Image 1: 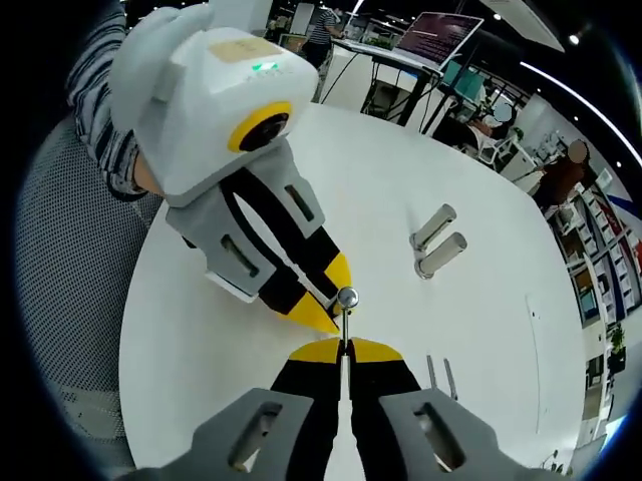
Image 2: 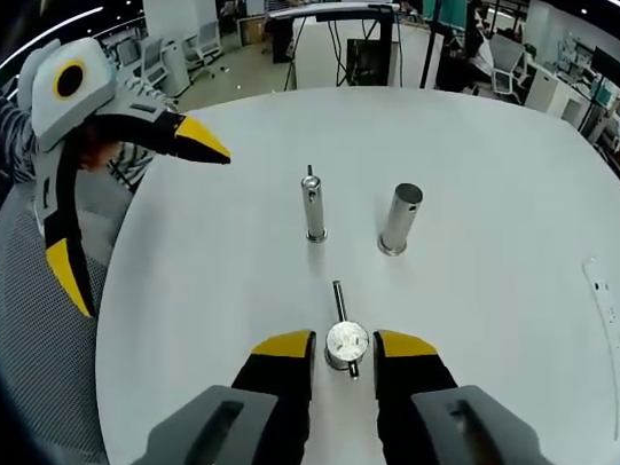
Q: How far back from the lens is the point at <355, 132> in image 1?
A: around 36 cm
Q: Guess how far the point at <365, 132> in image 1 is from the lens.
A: around 37 cm
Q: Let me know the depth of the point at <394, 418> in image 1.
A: around 4 cm
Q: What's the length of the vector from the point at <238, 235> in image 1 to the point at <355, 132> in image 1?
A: around 34 cm
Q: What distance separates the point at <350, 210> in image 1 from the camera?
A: around 25 cm
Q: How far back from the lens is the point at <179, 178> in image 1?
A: around 6 cm
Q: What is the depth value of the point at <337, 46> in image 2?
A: around 138 cm
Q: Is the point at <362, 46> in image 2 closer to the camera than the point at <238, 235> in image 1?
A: no
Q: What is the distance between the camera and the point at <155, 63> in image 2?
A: around 178 cm
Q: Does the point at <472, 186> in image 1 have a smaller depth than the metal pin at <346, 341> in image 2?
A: no
